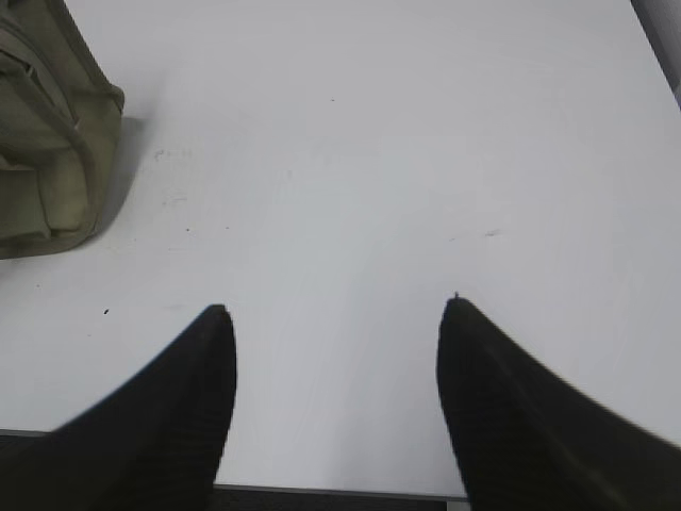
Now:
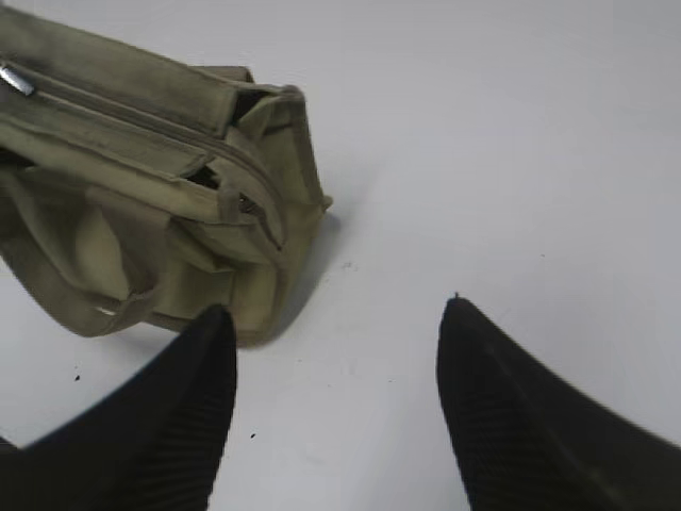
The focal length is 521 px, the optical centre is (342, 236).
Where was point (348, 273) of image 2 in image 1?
[162, 159]
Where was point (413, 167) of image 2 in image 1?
[198, 62]
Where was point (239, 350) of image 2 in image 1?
[65, 252]
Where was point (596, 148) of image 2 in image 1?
out of view
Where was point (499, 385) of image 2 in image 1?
on the gripper
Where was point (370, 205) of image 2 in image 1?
[167, 101]
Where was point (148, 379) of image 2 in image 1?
on the gripper
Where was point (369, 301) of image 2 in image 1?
[190, 174]
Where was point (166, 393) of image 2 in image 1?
on the gripper
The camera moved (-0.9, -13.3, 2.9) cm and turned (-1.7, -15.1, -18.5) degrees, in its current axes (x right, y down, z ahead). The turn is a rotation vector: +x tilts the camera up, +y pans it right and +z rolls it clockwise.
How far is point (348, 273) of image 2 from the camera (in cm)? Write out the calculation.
In image 1: (162, 159)
Lens distortion: small
Corrected for the turn = (162, 159) rotated by (1.7, 15.1, 18.5) degrees = (337, 118)
Parallax in y = 118 - 273 = -155 px
Pixels from centre = 118 - 236 = -118 px
Depth = (focal length * move down - pixels from centre * move ahead) / parallax = (521 * (-13.3) - (-118) * 2.9) / (-155) = (-6929.3 - (-342.2)) / (-155) = -6587.1 / (-155) = 42.5 cm
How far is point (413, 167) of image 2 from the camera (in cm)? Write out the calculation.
In image 1: (198, 62)
Lens distortion: small
Corrected for the turn = (198, 62) rotated by (1.7, 15.1, 18.5) degrees = (399, 34)
Parallax in y = 34 - 167 = -133 px
Pixels from centre = 34 - 236 = -202 px
Depth = (focal length * move down - pixels from centre * move ahead) / parallax = (521 * (-13.3) - (-202) * 2.9) / (-133) = (-6929.3 - (-585.8)) / (-133) = -6343.5 / (-133) = 47.7 cm
